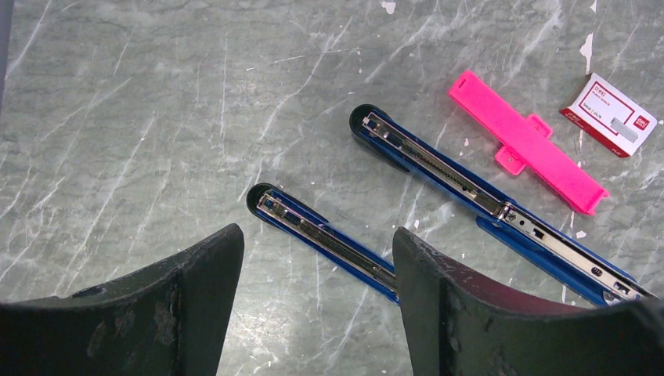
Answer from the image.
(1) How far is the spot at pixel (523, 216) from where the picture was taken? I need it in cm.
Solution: 26.6 cm.
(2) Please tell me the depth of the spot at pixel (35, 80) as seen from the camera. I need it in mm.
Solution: 290 mm.
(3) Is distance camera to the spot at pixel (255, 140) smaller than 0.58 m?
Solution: Yes.
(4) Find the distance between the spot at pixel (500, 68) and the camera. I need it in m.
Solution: 0.293 m.
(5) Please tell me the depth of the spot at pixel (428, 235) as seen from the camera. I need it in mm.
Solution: 291 mm.
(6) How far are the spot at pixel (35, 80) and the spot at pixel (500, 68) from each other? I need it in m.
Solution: 0.404 m.
